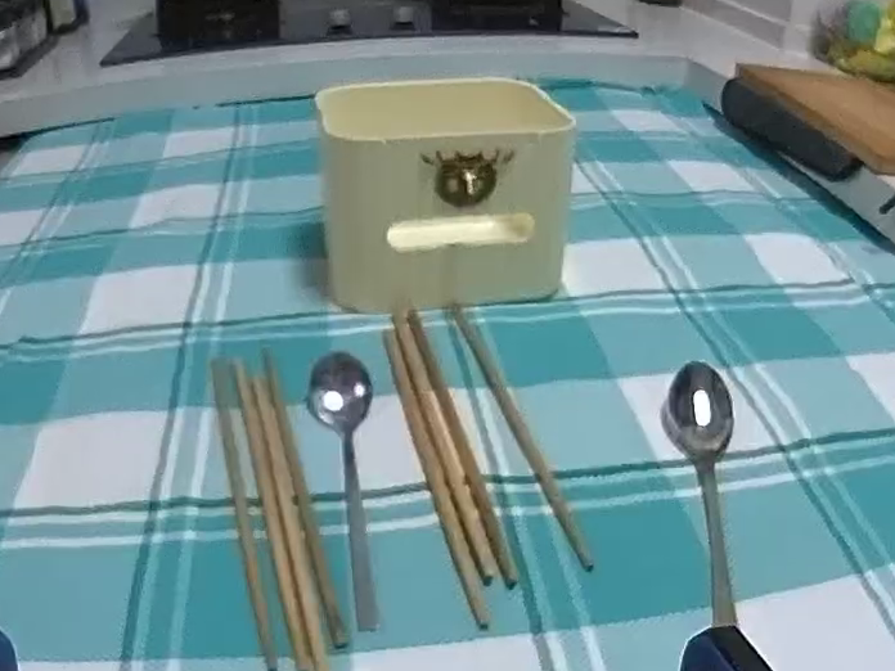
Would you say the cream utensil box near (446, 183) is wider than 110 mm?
yes
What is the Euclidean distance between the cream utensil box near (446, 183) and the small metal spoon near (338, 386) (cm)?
About 14.6 cm apart.
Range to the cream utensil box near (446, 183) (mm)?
470 mm from the camera.
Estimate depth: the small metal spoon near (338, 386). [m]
Looks like 0.435 m.
